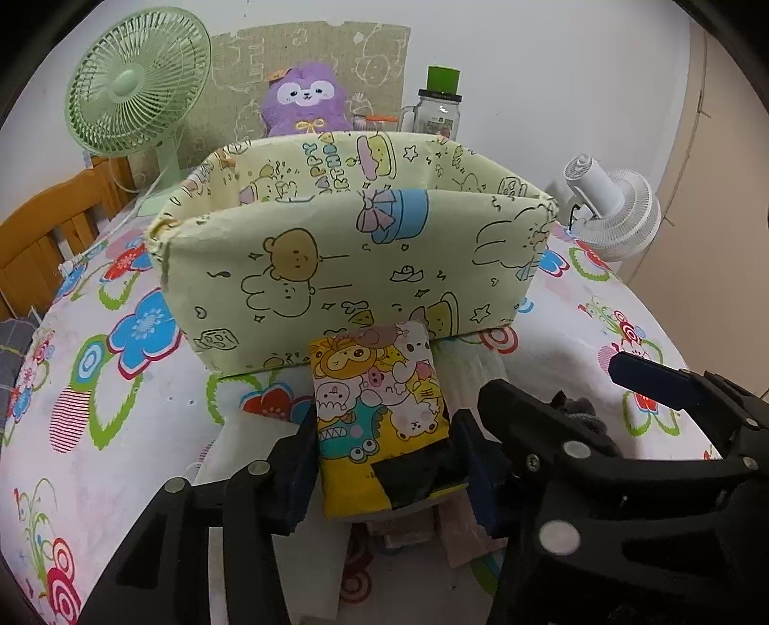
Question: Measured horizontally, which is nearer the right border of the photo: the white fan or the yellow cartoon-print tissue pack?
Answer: the white fan

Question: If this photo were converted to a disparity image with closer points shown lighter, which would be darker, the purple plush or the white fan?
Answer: the white fan

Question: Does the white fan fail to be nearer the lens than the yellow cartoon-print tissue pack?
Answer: yes

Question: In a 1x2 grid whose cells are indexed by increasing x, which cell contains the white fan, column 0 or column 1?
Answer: column 1

